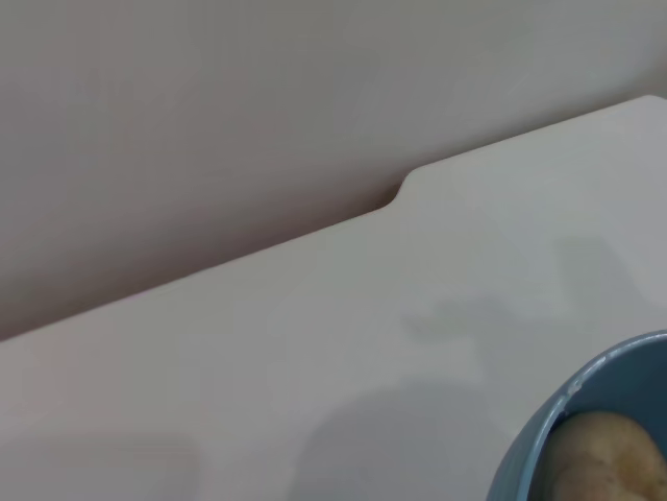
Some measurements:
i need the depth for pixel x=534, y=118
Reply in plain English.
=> The depth is 58.1 centimetres.
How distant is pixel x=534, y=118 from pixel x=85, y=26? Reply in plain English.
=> Looks like 43.3 centimetres.
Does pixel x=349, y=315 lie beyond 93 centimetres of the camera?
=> nope
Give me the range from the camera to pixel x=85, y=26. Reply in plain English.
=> About 25.7 centimetres from the camera.
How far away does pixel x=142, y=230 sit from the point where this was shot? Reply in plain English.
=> Somewhere near 37.1 centimetres.
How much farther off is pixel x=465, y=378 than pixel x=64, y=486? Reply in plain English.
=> I'd say 9.6 centimetres.
